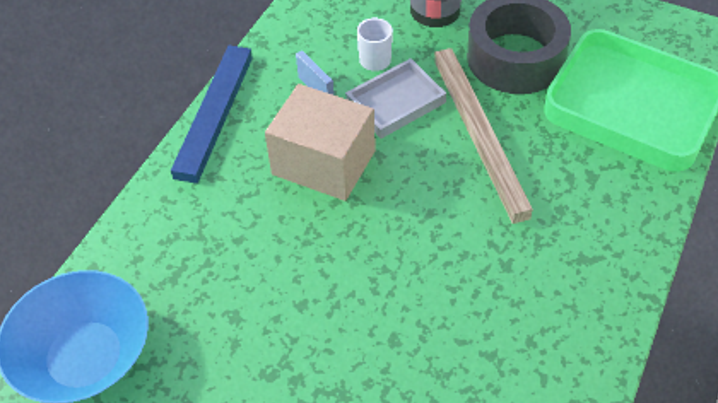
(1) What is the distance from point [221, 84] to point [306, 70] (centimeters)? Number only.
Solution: 9.3
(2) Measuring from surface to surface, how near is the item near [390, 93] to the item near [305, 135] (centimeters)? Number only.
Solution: 1.8
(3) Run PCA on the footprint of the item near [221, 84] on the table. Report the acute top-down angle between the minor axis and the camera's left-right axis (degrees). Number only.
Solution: 16
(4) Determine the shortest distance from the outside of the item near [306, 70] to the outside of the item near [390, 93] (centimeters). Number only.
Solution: 1.2
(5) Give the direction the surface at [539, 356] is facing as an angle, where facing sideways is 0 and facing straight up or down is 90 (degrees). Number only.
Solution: 90
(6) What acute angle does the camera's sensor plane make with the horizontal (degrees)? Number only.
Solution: 36
